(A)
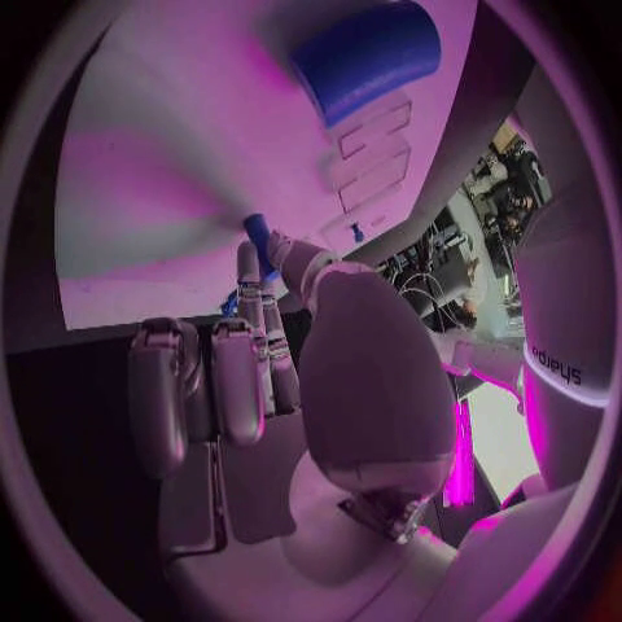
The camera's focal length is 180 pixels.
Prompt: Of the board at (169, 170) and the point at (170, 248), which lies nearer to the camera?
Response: board at (169, 170)

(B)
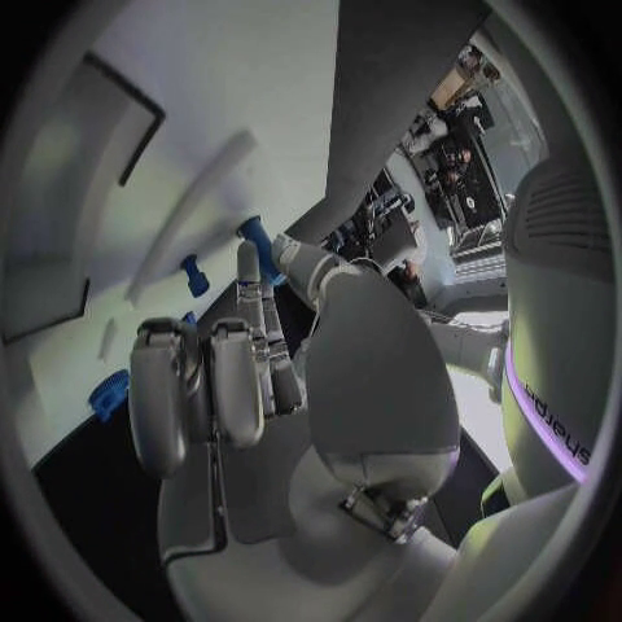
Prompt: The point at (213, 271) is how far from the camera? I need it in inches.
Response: 5.9

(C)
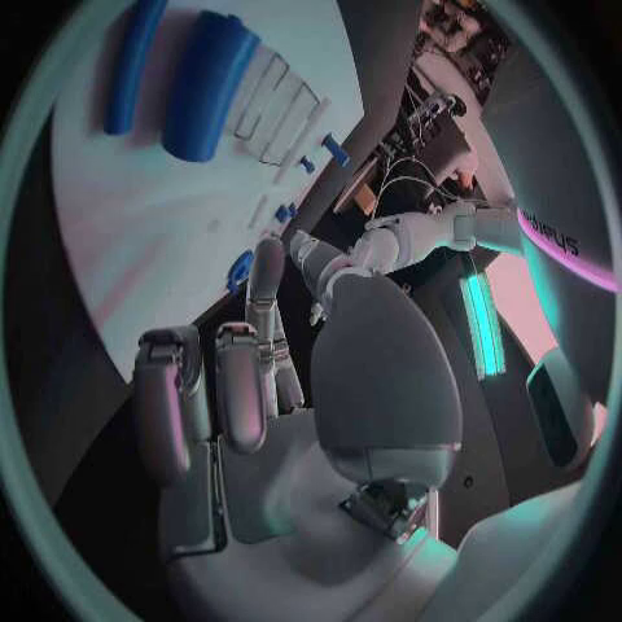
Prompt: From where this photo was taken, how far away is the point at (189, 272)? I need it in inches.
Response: 7.1

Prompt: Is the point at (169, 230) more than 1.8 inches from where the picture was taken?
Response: Yes.

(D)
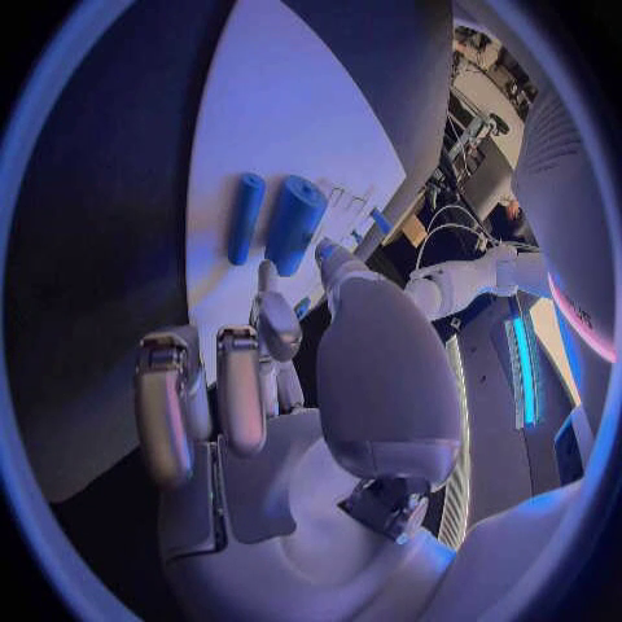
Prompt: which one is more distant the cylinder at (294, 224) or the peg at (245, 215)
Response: cylinder

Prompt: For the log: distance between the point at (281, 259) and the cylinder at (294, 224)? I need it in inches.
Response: 1.0

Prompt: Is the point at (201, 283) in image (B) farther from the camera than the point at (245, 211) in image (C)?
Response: No.

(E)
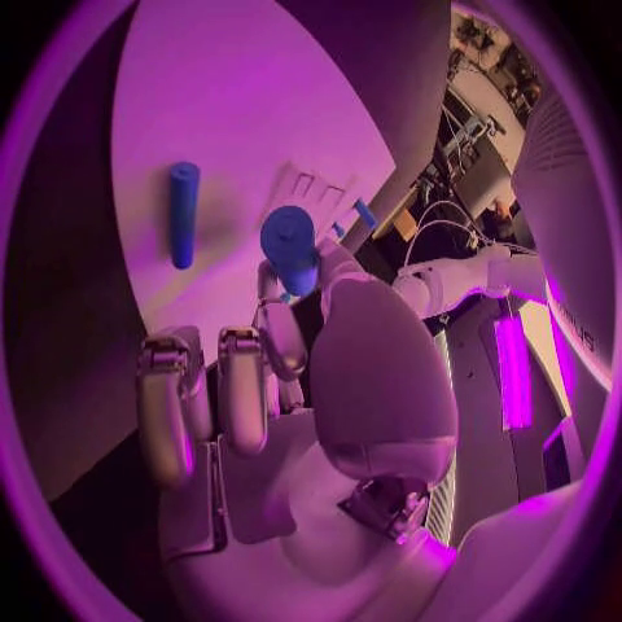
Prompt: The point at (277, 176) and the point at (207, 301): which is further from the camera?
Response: point at (207, 301)

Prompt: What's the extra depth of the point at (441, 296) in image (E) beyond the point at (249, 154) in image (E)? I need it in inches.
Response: 9.6

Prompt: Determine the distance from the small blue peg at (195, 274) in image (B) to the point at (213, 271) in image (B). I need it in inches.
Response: 2.1

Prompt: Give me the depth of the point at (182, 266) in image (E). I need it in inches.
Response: 3.4

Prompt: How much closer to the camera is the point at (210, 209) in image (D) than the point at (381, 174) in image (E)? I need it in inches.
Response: 6.5

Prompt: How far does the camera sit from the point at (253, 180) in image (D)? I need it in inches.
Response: 3.2

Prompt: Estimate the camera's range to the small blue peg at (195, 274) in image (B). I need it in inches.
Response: 3.9

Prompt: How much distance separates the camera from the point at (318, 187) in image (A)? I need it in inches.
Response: 5.4

